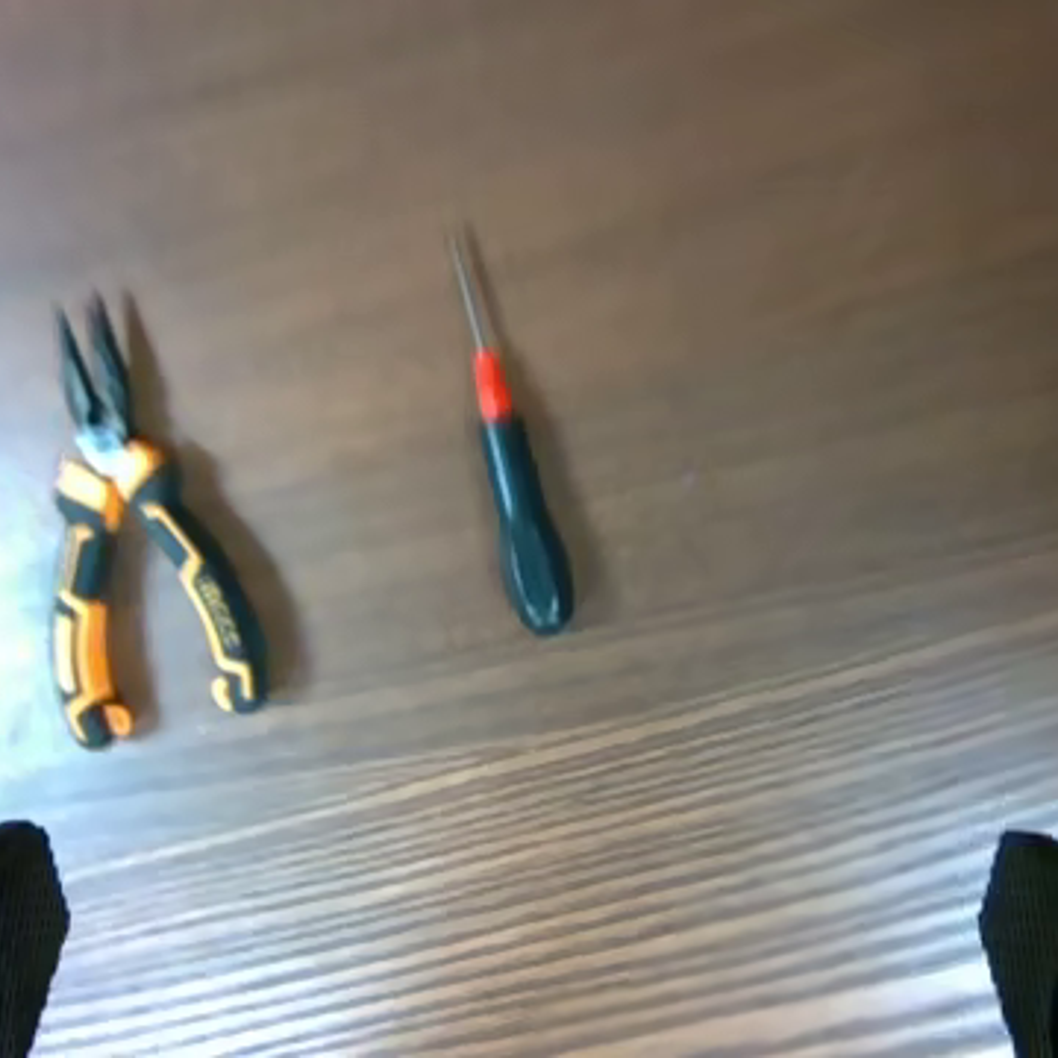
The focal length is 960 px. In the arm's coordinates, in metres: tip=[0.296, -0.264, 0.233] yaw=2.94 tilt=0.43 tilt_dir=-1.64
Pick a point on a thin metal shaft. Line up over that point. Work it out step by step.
Thin metal shaft: at (459, 236)
Where the gripper would land: (571, 624)
Offset right in the image ≈ -0.042 m
Offset up in the image ≈ 0.138 m
Image right, in the arm's axes = (cos(yaw), sin(yaw)) = (cos(2.94), sin(2.94)) = (-0.980, 0.200)
Image up, in the arm's axes = (-sin(yaw), cos(yaw)) = (-0.200, -0.980)
Move = offset right × image right + offset up × image up = -0.042 × (-0.980, 0.200) + 0.138 × (-0.200, -0.980) = (0.014, -0.144) m
New position = tip + move = (0.296, -0.264) + (0.014, -0.144) = (0.310, -0.408) m
Distance to move = √(0.014² + (-0.144)²) = 0.145 m
Lined up before moving (within 0.02 m)? 0.145 ≥ 0.02, so no
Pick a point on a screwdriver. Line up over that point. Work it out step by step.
Screwdriver: at (539, 583)
Where the gripper would land: (571, 624)
Offset right in the image ≈ -0.011 m
Offset up in the image ≈ 0.015 m
Image right, in the arm's axes = (cos(yaw), sin(yaw)) = (cos(2.94), sin(2.94)) = (-0.980, 0.200)
Image up, in the arm's axes = (-sin(yaw), cos(yaw)) = (-0.200, -0.980)
Move = offset right × image right + offset up × image up = -0.011 × (-0.980, 0.200) + 0.015 × (-0.200, -0.980) = (0.008, -0.017) m
New position = tip + move = (0.296, -0.264) + (0.008, -0.017) = (0.304, -0.281) m
Distance to move = √(0.008² + (-0.017)²) = 0.019 m
Lined up before moving (within 0.02 m)? 0.019 < 0.02, so yes
